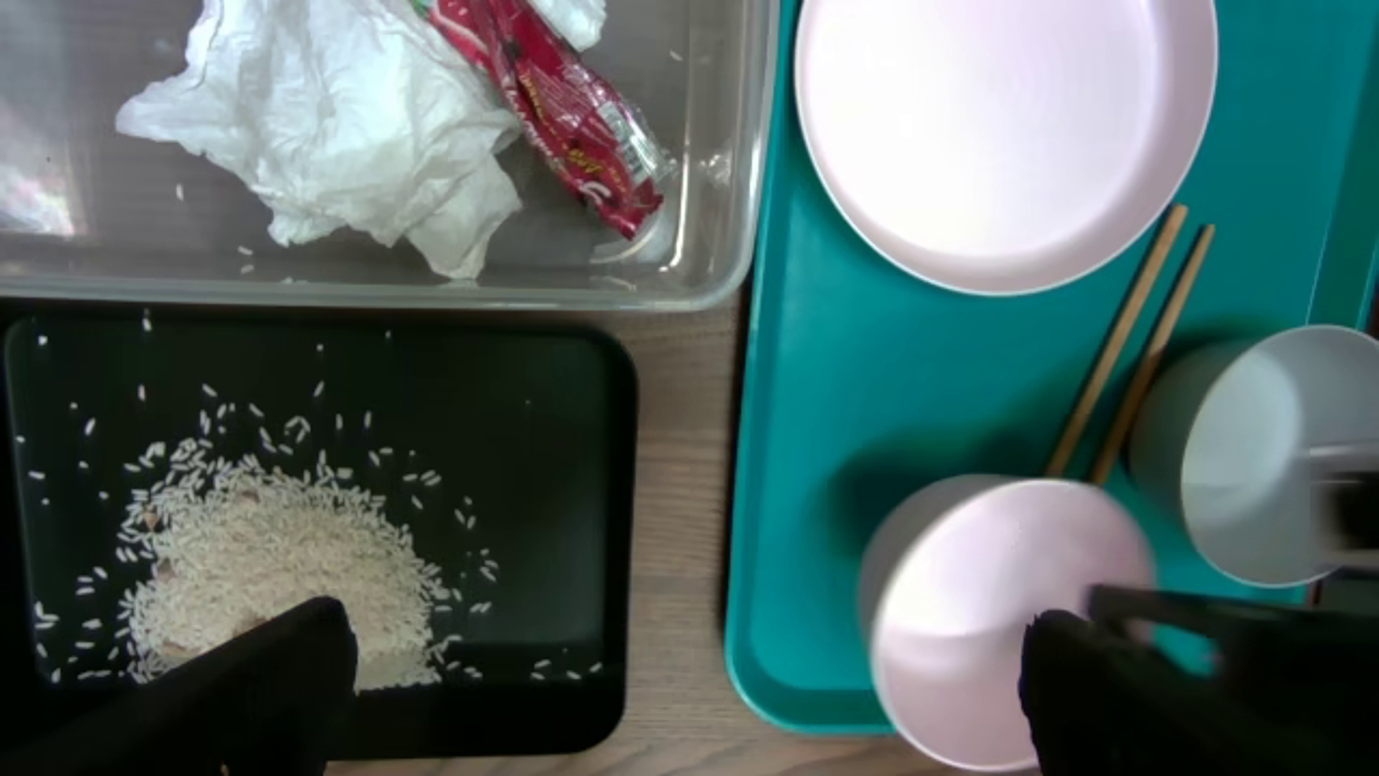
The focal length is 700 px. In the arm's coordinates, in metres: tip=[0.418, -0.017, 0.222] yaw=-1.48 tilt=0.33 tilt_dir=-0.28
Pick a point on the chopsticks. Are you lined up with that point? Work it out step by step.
Chopsticks: at (1117, 343)
Where the gripper would land: (627, 393)
Gap right in the image ≈ 0.236 m
Gap up in the image ≈ 0.023 m
Image right, in the arm's axes = (cos(yaw), sin(yaw)) = (cos(-1.48), sin(-1.48)) = (0.091, -0.996)
Image up, in the arm's axes = (-sin(yaw), cos(yaw)) = (0.996, 0.091)
Move = gap right · image right + gap up · image up = 0.236 · (0.091, -0.996) + 0.023 · (0.996, 0.091) = (0.044, -0.233) m
Goal = tip + move = (0.418, -0.017) + (0.044, -0.233) = (0.462, -0.250) m
Distance to move = √(0.044² + (-0.233)²) = 0.237 m
Lined up (within 0.02 m)? 0.237 ≥ 0.02, so no
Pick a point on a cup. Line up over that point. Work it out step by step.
Cup: at (1263, 451)
Where the gripper would land: (627, 393)
Gap right in the image ≈ 0.322 m
Gap up in the image ≈ -0.032 m
Image right, in the arm's axes = (cos(yaw), sin(yaw)) = (cos(-1.48), sin(-1.48)) = (0.091, -0.996)
Image up, in the arm's axes = (-sin(yaw), cos(yaw)) = (0.996, 0.091)
Move = gap right · image right + gap up · image up = 0.322 · (0.091, -0.996) + (-0.032) · (0.996, 0.091) = (-0.003, -0.324) m
Goal = tip + move = (0.418, -0.017) + (-0.003, -0.324) = (0.415, -0.341) m
Distance to move = √((-0.003)² + (-0.324)²) = 0.324 m
Already lined up (within 0.02 m)? 0.324 ≥ 0.02, so no
